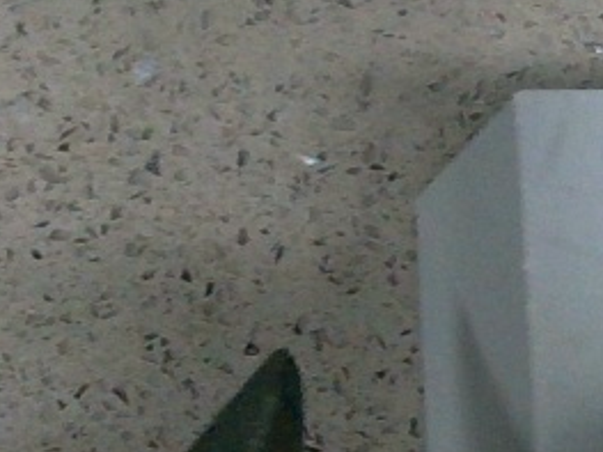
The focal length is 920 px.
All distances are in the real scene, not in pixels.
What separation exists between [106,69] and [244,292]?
47mm

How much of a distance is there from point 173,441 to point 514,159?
0.094 metres

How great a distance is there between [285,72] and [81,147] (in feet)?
0.127

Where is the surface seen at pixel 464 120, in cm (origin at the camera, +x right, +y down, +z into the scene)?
(3.0, -2.0, 16.8)

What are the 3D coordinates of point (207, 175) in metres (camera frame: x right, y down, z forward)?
(-0.016, -0.009, 0.166)

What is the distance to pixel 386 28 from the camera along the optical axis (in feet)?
0.560

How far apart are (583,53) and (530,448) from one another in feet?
0.349

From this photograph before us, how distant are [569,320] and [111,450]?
0.099 metres

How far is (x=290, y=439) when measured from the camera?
0.094 m

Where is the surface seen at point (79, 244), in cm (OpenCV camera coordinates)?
(-3.8, 0.3, 16.4)

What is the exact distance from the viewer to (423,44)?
17.0 cm

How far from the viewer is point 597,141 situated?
85 millimetres

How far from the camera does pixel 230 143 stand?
0.167 meters

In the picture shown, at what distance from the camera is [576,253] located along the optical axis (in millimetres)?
84

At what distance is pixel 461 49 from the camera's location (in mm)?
170

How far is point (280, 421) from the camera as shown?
0.297ft

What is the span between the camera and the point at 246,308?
0.163 metres

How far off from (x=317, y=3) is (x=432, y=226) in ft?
0.168
